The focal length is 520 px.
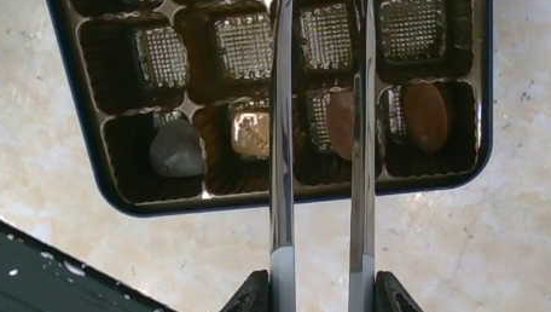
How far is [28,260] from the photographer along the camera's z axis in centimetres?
34.1

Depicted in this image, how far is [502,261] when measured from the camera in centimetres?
29.5

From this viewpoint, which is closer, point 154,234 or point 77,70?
point 77,70

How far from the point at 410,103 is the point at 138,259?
19.0cm

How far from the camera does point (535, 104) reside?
27.0 centimetres

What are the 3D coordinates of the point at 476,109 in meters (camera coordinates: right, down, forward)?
(0.089, -0.021, 0.224)

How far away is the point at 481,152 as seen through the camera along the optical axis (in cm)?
22.6

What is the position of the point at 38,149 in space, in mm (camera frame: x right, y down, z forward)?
(-135, -3, 321)

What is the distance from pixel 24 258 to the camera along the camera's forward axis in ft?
1.117

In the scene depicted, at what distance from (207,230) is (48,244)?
101 millimetres

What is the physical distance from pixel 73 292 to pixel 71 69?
162 mm

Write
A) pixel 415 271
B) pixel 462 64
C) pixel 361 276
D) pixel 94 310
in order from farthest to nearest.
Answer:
pixel 94 310 → pixel 415 271 → pixel 462 64 → pixel 361 276

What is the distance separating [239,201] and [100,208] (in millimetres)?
113

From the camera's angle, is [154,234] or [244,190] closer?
[244,190]

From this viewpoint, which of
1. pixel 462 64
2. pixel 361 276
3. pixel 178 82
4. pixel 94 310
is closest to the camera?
pixel 361 276

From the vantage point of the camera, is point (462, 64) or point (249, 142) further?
point (249, 142)

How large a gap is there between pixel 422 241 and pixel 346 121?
90 millimetres

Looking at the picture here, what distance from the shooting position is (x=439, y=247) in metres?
0.298

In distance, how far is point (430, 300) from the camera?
30.8 centimetres

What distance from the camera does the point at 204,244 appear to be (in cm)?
32.1

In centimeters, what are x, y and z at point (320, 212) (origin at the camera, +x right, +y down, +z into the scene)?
(2.7, 3.3, 30.4)

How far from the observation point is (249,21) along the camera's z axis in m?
0.270

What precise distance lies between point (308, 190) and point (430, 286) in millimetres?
117
